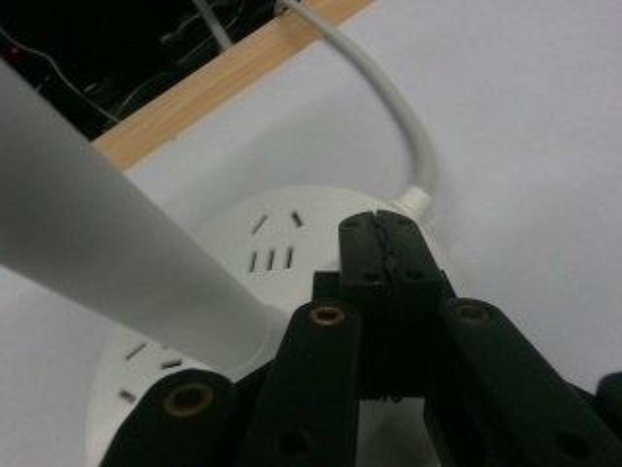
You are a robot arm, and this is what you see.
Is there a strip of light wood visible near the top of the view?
Yes, a light wood strip runs along there.
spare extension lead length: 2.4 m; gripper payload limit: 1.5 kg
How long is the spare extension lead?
The spare extension lead is 2.4 m long.
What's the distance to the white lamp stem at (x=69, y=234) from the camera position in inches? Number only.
2.6
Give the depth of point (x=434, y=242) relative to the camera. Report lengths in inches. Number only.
5.8
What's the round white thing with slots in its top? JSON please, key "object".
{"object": "power strip with outlet sockets"}
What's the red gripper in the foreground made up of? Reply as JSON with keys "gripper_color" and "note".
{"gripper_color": "black", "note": "The gripper isn't red; it's black, with linked arms and two jaws."}
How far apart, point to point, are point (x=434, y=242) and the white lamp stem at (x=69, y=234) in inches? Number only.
4.5
